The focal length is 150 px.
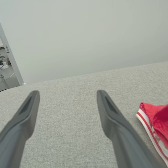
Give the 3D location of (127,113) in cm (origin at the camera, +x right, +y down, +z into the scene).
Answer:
(8.2, 5.5, 28.7)

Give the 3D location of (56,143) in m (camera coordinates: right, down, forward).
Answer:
(-0.049, 0.105, 0.248)

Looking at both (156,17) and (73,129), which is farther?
(156,17)

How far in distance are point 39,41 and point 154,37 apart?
19.66 inches

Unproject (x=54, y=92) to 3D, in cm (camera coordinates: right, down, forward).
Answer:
(-8.0, 2.4, 39.4)

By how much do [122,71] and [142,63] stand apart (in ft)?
1.023

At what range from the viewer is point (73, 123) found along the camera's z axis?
0.282 m

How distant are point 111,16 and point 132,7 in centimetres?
8.3

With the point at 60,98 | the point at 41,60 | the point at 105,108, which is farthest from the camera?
the point at 41,60

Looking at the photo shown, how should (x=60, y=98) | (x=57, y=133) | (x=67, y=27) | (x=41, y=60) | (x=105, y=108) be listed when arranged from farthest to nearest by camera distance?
1. (x=41, y=60)
2. (x=67, y=27)
3. (x=60, y=98)
4. (x=57, y=133)
5. (x=105, y=108)

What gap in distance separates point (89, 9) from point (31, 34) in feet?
0.901

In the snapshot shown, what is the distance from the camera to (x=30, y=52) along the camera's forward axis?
67.4cm

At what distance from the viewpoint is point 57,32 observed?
2.062 ft

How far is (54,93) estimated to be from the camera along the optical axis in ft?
1.271

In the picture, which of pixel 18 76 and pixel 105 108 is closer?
pixel 105 108

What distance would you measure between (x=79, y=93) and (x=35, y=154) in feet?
0.593

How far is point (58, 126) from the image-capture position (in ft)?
0.922

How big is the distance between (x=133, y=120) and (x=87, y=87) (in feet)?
0.499

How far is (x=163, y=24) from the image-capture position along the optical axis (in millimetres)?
635

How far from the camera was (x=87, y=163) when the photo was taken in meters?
0.215

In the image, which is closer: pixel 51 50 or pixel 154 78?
pixel 154 78

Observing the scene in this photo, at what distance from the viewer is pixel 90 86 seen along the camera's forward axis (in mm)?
390

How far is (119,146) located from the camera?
73 mm
